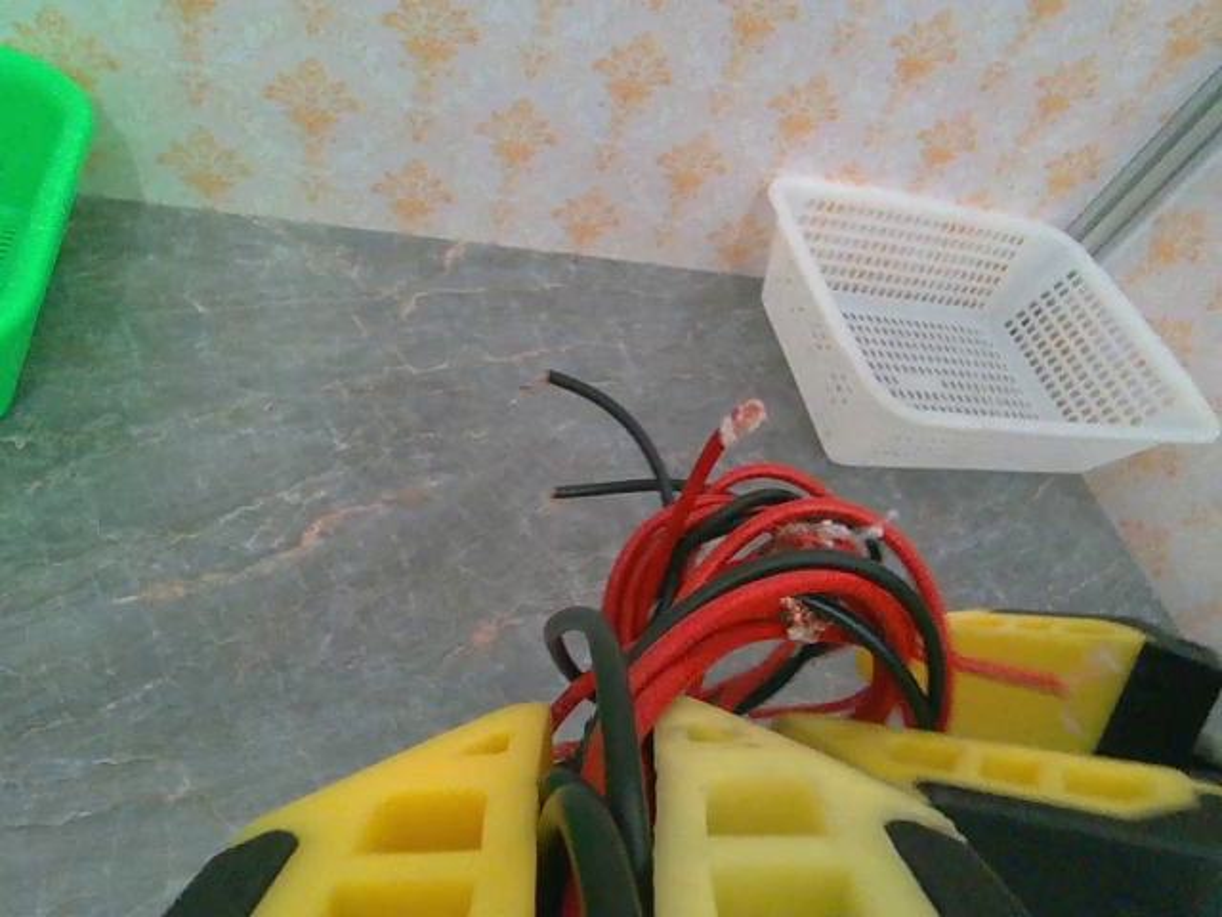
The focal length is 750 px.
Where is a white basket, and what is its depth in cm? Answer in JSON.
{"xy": [951, 335], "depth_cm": 73.7}
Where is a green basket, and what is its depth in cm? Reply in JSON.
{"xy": [44, 109], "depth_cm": 44.3}
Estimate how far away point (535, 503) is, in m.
0.48
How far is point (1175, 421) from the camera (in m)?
0.61
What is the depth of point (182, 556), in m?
0.40
